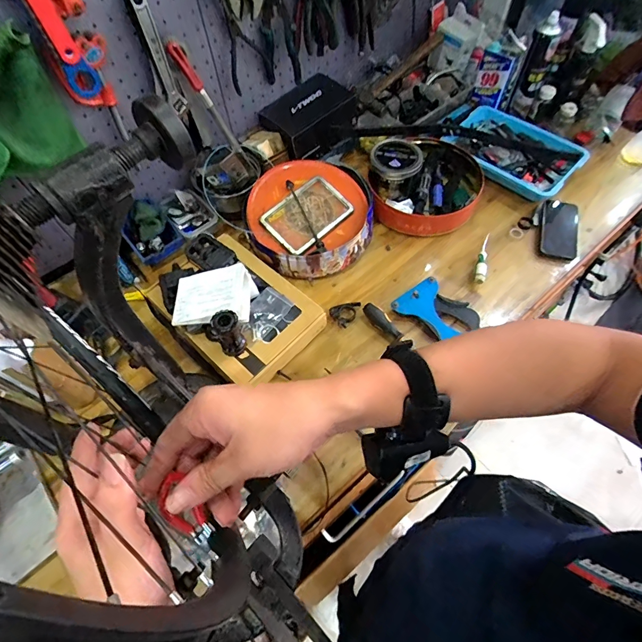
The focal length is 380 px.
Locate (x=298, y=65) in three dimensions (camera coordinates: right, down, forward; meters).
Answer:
(-0.051, -0.590, 0.884)

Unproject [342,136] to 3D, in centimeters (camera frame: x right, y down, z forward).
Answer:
(5.7, -49.1, 102.3)

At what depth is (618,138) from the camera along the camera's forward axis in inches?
43.11

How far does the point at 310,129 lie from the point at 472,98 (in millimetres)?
510

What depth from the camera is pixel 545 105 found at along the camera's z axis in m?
1.09

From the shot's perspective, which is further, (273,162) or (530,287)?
(273,162)

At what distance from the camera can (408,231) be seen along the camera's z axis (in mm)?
920

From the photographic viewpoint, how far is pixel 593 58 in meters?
0.95

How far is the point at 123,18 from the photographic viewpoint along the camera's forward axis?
0.66 meters

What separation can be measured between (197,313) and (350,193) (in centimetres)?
44.9

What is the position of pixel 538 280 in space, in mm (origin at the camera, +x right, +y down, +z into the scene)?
(501, -93, 886)

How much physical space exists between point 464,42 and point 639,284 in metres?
1.43

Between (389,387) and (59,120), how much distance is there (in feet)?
2.46

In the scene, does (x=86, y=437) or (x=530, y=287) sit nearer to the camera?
(x=86, y=437)

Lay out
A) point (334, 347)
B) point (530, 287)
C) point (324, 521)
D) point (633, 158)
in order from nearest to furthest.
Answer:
point (324, 521), point (334, 347), point (530, 287), point (633, 158)

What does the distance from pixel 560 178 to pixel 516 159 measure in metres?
0.13

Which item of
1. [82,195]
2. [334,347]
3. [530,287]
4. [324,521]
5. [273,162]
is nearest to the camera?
[82,195]

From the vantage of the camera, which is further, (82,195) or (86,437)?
(86,437)

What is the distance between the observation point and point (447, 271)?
888mm

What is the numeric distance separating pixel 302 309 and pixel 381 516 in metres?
0.51

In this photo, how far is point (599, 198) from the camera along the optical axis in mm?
1062

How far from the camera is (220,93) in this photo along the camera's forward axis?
86.9 cm

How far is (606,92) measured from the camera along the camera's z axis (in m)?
1.06
